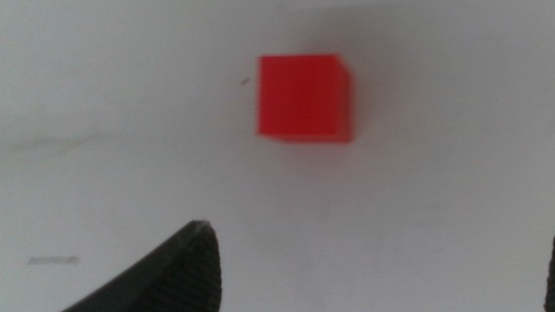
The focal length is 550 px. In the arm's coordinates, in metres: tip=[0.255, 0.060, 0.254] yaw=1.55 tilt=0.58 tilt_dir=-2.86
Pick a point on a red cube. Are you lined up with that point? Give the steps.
Red cube: pixel (304, 110)
Where the gripper would land: (438, 235)
Offset right in the image ≈ -0.066 m
Offset up in the image ≈ 0.068 m
Image right, in the arm's axes = (cos(yaw), sin(yaw)) = (cos(1.55), sin(1.55)) = (0.021, 1.000)
Image up, in the arm's axes = (-sin(yaw), cos(yaw)) = (-1.000, 0.021)
Move = offset right × image right + offset up × image up = -0.066 × (0.021, 1.000) + 0.068 × (-1.000, 0.021) = (-0.069, -0.065) m
Target = tip + move = (0.255, 0.060) + (-0.069, -0.065) = (0.186, -0.005) m
Distance to move = √((-0.069)² + (-0.065)²) = 0.095 m
Lined up (within 0.02 m)? 0.095 ≥ 0.02, so no
